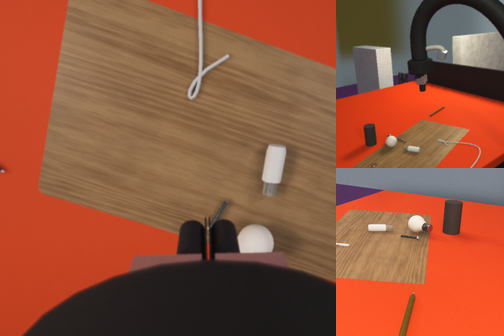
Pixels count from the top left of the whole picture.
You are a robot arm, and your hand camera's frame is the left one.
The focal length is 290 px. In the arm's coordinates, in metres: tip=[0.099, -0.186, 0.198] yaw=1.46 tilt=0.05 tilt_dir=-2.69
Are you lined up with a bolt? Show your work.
Bolt: at (219, 213)
Spot straight below the gripper: (209, 139)
Gap right in the image: about 0.009 m
Gap up in the image: about -0.078 m
Image right, in the arm's axes = (cos(yaw), sin(yaw)) = (cos(1.46), sin(1.46)) = (0.111, 0.994)
Image up, in the arm's axes = (-sin(yaw), cos(yaw)) = (-0.994, 0.111)
Move = gap right * image right + gap up * image up = 0.009 * (0.111, 0.994) + (-0.078) * (-0.994, 0.111) = (0.079, 0.000) m
Target = tip + move = (0.099, -0.186) + (0.079, 0.000) = (0.178, -0.186) m
Length of the move = sqrt(0.079^2 + 0.000^2) = 0.079 m
Lined up (within 0.02 m)? 0.079 >= 0.02, so no
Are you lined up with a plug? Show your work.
Plug: at (273, 168)
Spot straight below the gripper: (209, 139)
Gap right in the image: about 0.061 m
Gap up in the image: about -0.026 m
Image right, in the arm's axes = (cos(yaw), sin(yaw)) = (cos(1.46), sin(1.46)) = (0.111, 0.994)
Image up, in the arm's axes = (-sin(yaw), cos(yaw)) = (-0.994, 0.111)
Move = gap right * image right + gap up * image up = 0.061 * (0.111, 0.994) + (-0.026) * (-0.994, 0.111) = (0.033, 0.058) m
Target = tip + move = (0.099, -0.186) + (0.033, 0.058) = (0.132, -0.128) m
Length of the move = sqrt(0.033^2 + 0.058^2) = 0.067 m
Lined up (within 0.02 m)? 0.067 >= 0.02, so no
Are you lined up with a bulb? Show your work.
Bulb: at (255, 239)
Spot straight below the gripper: (209, 139)
Gap right in the image: about 0.044 m
Gap up in the image: about -0.094 m
Image right, in the arm's axes = (cos(yaw), sin(yaw)) = (cos(1.46), sin(1.46)) = (0.111, 0.994)
Image up, in the arm's axes = (-sin(yaw), cos(yaw)) = (-0.994, 0.111)
Move = gap right * image right + gap up * image up = 0.044 * (0.111, 0.994) + (-0.094) * (-0.994, 0.111) = (0.098, 0.033) m
Target = tip + move = (0.099, -0.186) + (0.098, 0.033) = (0.197, -0.153) m
Length of the move = sqrt(0.098^2 + 0.033^2) = 0.103 m
Lined up (within 0.02 m)? 0.103 >= 0.02, so no
